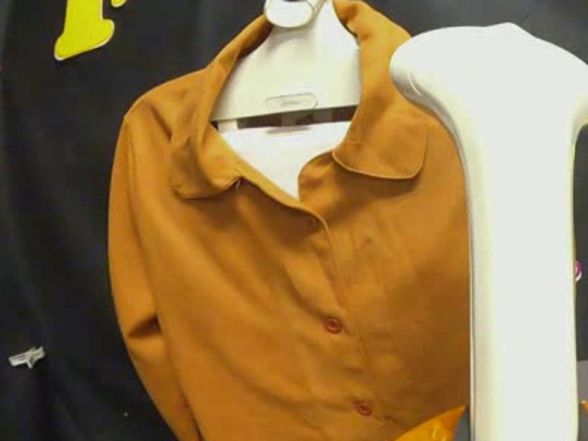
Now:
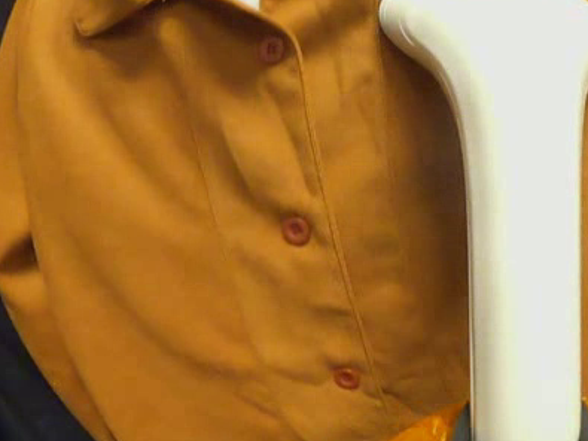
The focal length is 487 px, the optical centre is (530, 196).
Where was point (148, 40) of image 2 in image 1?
[228, 207]
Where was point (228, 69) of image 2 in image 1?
[284, 232]
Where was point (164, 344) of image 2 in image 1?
[249, 386]
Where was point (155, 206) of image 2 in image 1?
[245, 306]
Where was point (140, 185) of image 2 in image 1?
[234, 294]
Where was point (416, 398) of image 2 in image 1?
[406, 422]
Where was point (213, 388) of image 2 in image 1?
[280, 412]
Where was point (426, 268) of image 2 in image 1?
[408, 349]
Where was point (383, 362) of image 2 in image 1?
[385, 400]
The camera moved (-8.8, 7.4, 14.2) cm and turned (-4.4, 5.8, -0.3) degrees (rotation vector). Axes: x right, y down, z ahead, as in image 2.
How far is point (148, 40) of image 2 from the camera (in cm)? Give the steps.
In image 1: (228, 207)
Lens distortion: too large to triangulate
Depth by eye ~ 17.7 cm
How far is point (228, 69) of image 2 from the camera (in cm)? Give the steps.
In image 1: (284, 232)
Lens distortion: too large to triangulate
Depth by eye ~ 19.3 cm
